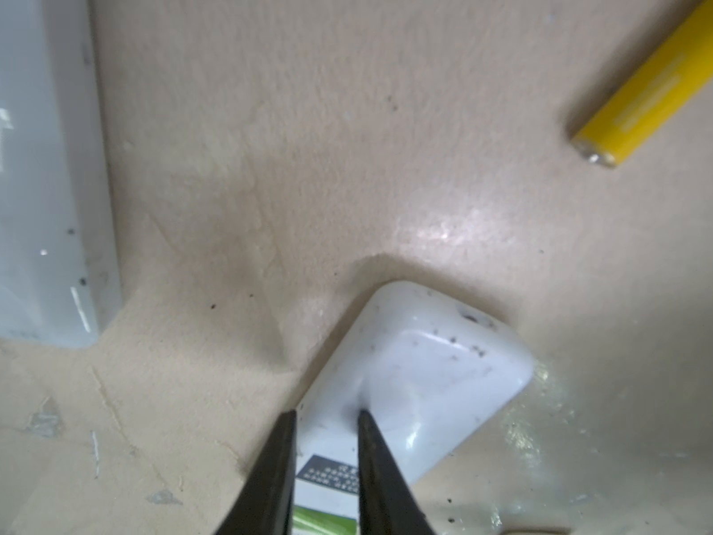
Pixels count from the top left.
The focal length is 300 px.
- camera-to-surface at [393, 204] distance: 7.7 cm
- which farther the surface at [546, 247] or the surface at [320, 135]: the surface at [546, 247]
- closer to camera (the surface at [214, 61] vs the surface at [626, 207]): the surface at [214, 61]
